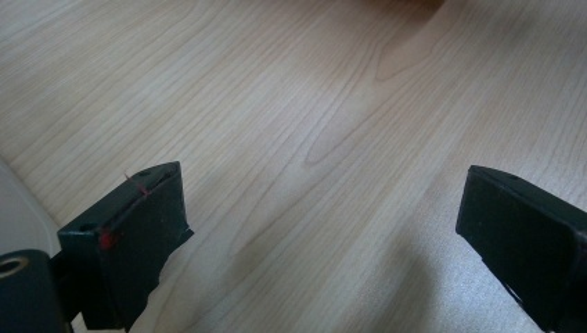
Query: Is the surface at [255, 292] nearer the camera than the surface at [519, 20], or is it the reverse? Use a full sentence.
Result: From the camera's viewpoint, the closer of the surface at [255, 292] and the surface at [519, 20] is the surface at [255, 292].
Query: Is the surface at [182, 268] nearer the camera than the surface at [366, 121], or is it the reverse? Use a full sentence.
Result: From the camera's viewpoint, the closer of the surface at [182, 268] and the surface at [366, 121] is the surface at [182, 268].
Query: distance the surface at [182, 268] and the surface at [366, 121]
[centimetres] Use a full sentence.
Result: Going straight from the surface at [182, 268] to the surface at [366, 121] covers 10.2 cm.
